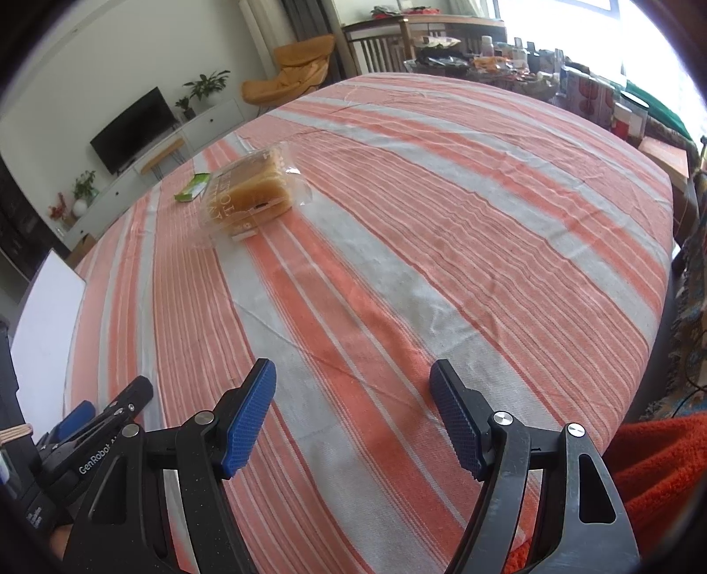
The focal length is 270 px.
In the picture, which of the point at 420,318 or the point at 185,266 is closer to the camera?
the point at 420,318

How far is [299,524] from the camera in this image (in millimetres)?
92

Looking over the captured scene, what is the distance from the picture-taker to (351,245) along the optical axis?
18.4 cm

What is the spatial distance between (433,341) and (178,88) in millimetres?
2991

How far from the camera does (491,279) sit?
0.464ft

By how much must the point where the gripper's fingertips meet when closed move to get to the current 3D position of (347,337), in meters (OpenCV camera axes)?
(-0.002, -0.013, 0.016)

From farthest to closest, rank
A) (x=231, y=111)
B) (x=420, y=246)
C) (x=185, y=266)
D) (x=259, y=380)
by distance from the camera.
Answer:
(x=231, y=111) → (x=185, y=266) → (x=420, y=246) → (x=259, y=380)

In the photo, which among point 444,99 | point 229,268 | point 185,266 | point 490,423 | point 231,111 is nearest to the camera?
point 490,423

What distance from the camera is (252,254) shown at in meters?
0.206

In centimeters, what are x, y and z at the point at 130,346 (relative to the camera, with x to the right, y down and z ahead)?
(-20.4, 5.1, 19.0)

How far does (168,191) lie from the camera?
1.270 ft

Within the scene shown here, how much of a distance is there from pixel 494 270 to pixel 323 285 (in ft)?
0.344

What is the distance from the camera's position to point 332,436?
11.7 cm

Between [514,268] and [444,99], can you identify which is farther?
[444,99]

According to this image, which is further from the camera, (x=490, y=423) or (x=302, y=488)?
(x=302, y=488)

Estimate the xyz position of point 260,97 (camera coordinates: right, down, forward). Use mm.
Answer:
(-615, -1354, 1465)

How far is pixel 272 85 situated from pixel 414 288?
225.4cm

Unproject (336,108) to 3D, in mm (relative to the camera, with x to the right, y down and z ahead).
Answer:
(-22, -310, 384)

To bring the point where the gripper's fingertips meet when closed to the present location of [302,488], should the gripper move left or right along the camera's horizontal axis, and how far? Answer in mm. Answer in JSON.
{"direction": "left", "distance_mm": 24}

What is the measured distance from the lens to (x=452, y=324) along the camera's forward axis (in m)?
0.133

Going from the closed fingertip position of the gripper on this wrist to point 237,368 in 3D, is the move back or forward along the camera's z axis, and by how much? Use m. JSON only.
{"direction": "forward", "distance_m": 0.022}

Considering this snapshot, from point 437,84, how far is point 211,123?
98.61 inches

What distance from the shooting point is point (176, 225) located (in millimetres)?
290

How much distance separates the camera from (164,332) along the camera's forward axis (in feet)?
0.613

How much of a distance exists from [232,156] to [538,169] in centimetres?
42.6

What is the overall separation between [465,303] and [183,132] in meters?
2.812

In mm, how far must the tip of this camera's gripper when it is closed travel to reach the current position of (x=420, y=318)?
44
